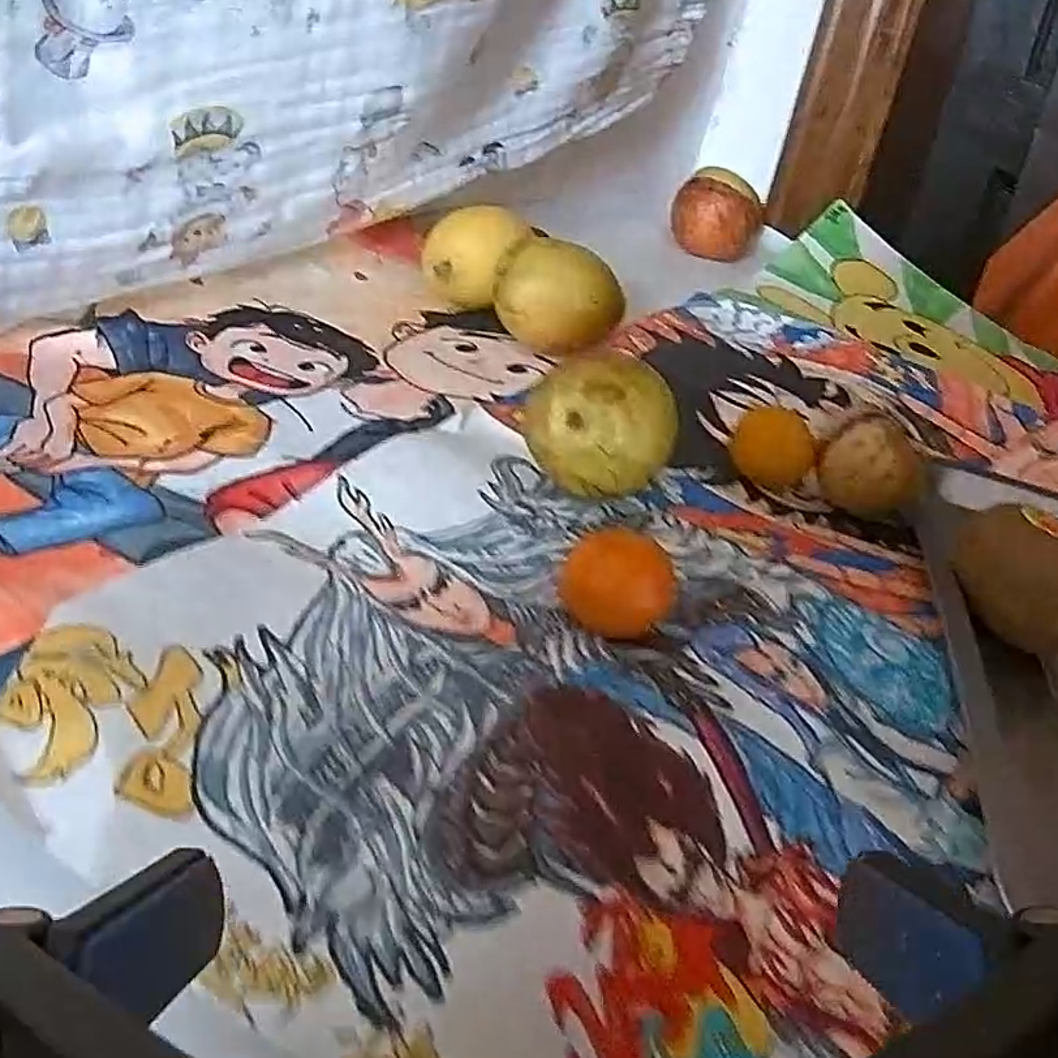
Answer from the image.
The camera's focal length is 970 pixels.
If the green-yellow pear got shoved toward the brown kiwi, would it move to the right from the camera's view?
Yes.
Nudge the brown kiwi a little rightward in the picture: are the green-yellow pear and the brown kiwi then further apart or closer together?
Further apart.
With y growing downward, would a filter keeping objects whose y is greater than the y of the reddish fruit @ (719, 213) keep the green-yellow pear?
Yes.
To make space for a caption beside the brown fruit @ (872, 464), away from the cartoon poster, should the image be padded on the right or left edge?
Right.
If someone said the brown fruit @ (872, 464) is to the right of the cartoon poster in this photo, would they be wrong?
No.
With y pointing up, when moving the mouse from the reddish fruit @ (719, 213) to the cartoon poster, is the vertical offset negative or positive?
Negative.
